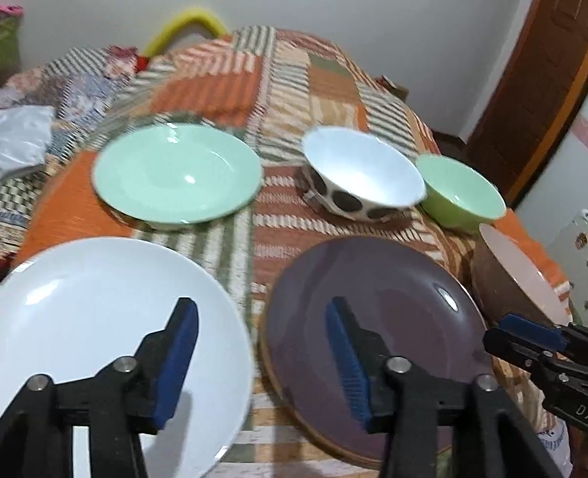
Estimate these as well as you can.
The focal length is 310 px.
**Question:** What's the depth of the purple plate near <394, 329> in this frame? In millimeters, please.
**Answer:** Estimated at 224 mm.

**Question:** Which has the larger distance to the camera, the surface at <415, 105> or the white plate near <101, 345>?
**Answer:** Farther: the surface at <415, 105>

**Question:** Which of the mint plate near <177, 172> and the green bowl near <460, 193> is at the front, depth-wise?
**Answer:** I'd say the mint plate.

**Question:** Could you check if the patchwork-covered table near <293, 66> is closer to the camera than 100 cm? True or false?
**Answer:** True

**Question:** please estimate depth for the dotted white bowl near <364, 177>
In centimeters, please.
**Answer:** Depth: 38.0 cm.

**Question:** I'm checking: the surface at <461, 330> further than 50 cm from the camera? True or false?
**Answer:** False

